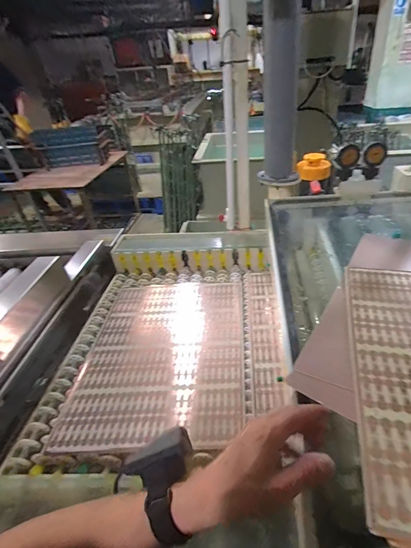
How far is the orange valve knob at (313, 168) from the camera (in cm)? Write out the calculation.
Endpoints: (296, 167), (331, 167)
Actual size ~ 14.6 cm
Apparent size = 331 - 296 = 35 px
Focal length ~ 300 px
Depth = focal length * actual size / apparent size = 300 * 14.6 / 35 = 125.1 cm
